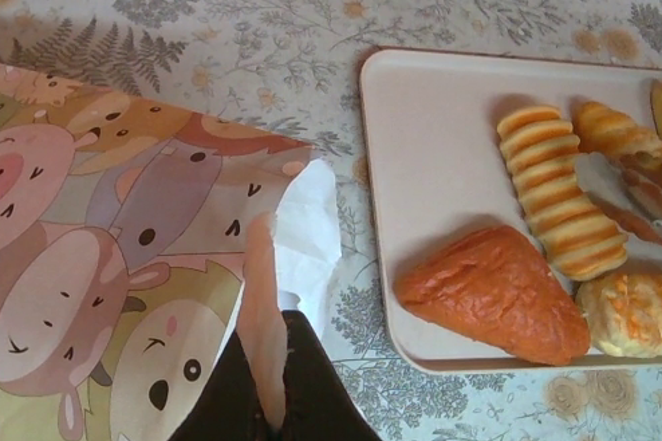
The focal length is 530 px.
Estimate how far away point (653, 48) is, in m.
0.542
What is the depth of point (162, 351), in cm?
14.4
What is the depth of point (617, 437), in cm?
37.9
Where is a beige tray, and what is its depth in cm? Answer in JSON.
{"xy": [432, 105], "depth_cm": 46.4}
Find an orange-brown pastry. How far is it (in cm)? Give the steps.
Position in the image: (489, 288)
Edges: (430, 258), (584, 321)
Size in the image = √((584 - 430)² + (321 - 258)²) = 166 px
Real size ≈ 12.0 cm
Distance from the camera = focal length × real size / size in the image = 530 × 12.0 / 166 = 38.3 cm
